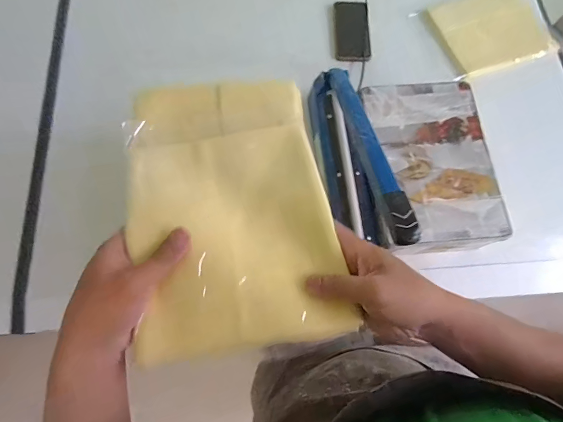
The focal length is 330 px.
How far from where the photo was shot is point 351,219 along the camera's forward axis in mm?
545

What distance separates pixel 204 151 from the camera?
380 mm

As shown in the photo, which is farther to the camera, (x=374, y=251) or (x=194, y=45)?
(x=194, y=45)

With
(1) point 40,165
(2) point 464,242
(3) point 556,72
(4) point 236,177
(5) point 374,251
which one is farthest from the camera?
(3) point 556,72

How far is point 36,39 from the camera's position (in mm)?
978

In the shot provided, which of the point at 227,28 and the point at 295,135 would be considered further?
the point at 227,28

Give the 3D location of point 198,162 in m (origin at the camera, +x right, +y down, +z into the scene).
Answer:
(-0.092, -0.054, 0.370)

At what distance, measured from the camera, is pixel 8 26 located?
92.4 cm

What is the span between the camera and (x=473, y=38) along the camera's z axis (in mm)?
824

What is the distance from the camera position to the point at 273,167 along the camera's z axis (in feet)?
1.218

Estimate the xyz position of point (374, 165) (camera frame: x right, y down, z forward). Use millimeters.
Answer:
(119, -59, 428)

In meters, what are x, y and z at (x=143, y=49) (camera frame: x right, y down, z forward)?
(-0.340, -0.398, 0.825)

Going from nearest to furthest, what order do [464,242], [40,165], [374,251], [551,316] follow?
[374,251], [464,242], [40,165], [551,316]

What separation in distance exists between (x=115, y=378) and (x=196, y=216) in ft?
0.509

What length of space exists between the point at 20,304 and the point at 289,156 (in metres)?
0.544

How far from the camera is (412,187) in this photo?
0.556 meters

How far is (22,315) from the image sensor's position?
571mm

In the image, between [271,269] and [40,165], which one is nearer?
[271,269]

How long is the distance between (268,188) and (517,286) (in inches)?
30.32

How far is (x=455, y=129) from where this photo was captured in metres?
0.604

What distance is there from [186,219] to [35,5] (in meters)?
1.083

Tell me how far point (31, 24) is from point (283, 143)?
103.8cm

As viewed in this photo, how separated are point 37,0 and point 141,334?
1.151m
